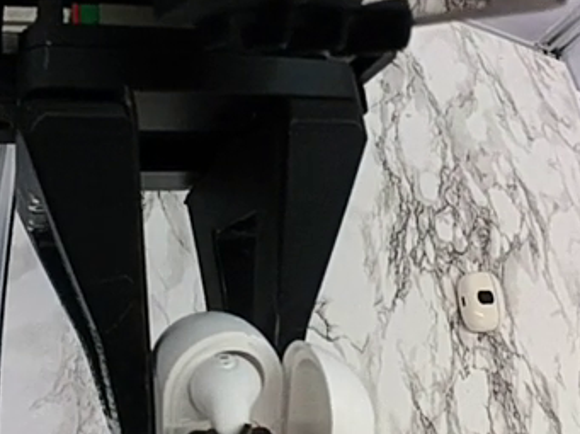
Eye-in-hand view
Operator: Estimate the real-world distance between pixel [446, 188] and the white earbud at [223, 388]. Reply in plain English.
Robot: Measured in 3D, the distance from pixel [446, 188] to the white earbud at [223, 388] is 19 inches.
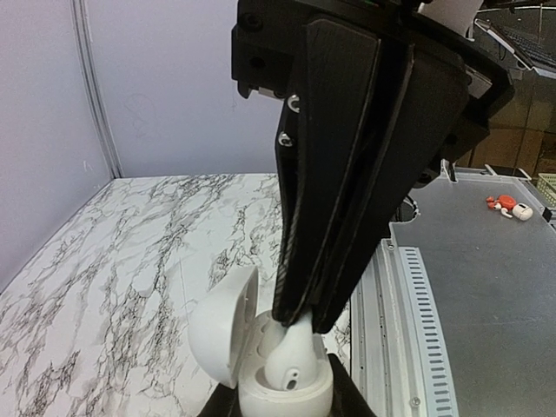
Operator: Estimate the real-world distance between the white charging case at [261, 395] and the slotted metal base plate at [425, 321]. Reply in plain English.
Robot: Measured in 3D, the distance from the white charging case at [261, 395] to the slotted metal base plate at [425, 321] is 15 inches.
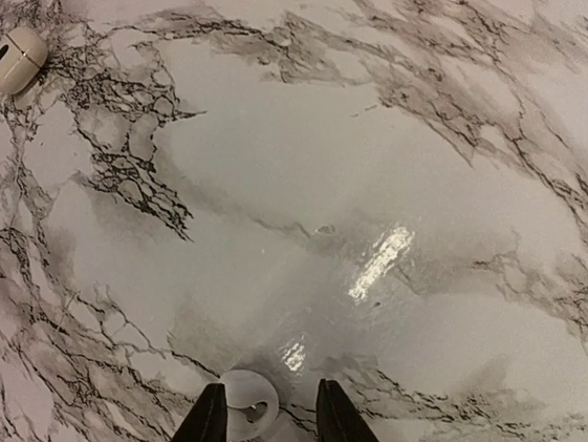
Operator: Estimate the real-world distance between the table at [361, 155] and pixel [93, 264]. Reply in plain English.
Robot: Measured in 3D, the distance from the table at [361, 155] to pixel [93, 264] is 5 inches.
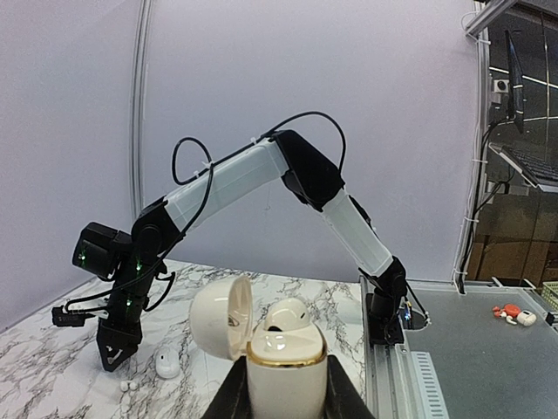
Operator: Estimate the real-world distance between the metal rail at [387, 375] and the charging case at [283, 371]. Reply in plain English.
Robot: Measured in 3D, the distance from the metal rail at [387, 375] to the charging case at [283, 371] is 18 inches.
